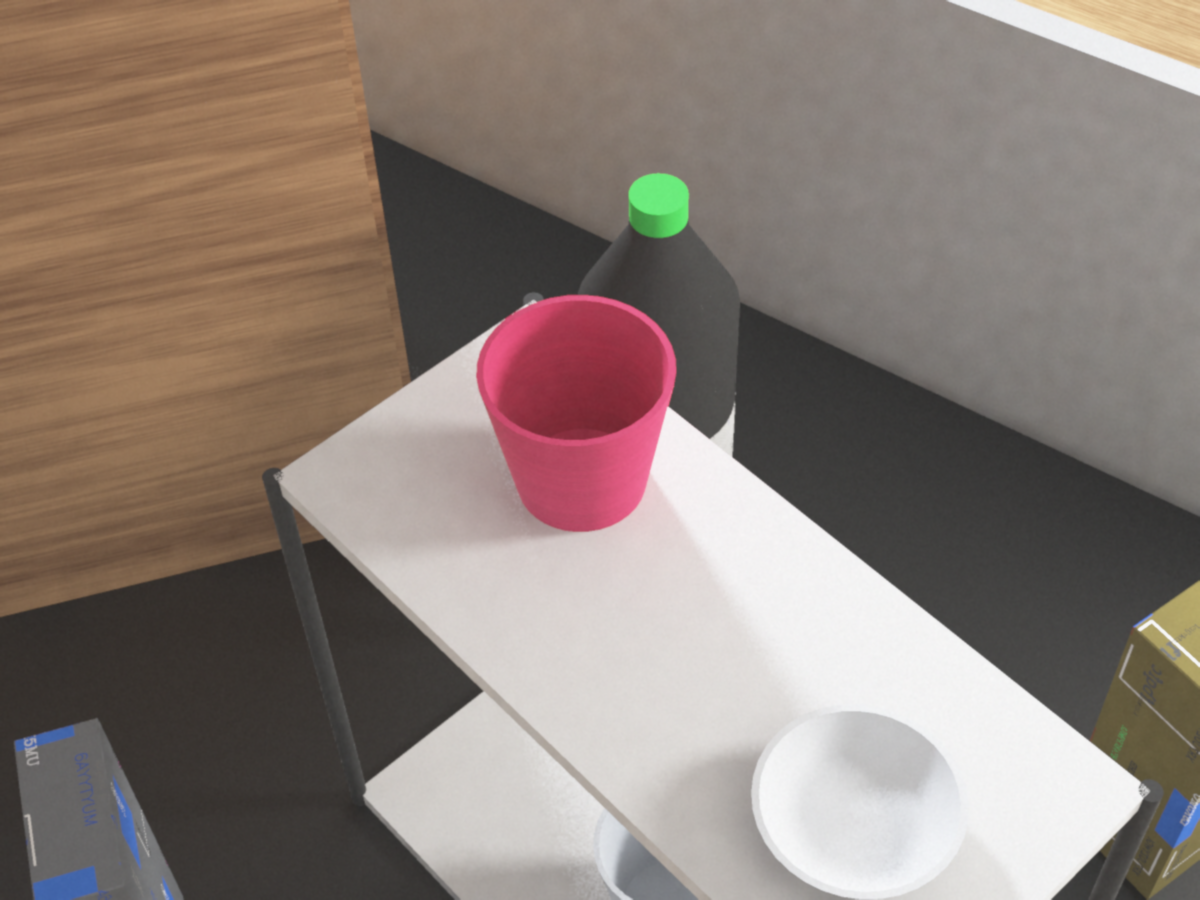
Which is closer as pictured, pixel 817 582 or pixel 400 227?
pixel 817 582

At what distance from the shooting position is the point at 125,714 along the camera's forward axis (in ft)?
3.560

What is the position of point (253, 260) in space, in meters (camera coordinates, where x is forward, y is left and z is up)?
(0.964, 0.186, 0.102)

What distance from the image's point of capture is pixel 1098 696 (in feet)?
3.532

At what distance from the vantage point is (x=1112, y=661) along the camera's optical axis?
109.2cm

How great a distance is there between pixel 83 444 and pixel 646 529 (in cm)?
40.7

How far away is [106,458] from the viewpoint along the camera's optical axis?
104.9 cm

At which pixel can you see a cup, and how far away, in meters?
(577, 395), 0.801 meters

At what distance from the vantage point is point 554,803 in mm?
1030

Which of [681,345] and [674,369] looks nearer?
[674,369]

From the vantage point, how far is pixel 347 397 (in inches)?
42.02

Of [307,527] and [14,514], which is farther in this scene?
[307,527]

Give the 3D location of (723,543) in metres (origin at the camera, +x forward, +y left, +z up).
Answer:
(0.778, -0.053, -0.040)

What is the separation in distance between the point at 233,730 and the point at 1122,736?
51.1 cm

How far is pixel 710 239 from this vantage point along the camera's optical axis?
4.163ft

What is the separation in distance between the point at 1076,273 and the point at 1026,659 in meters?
0.236

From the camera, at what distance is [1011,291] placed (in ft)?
3.707

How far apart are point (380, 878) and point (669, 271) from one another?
38.1 cm
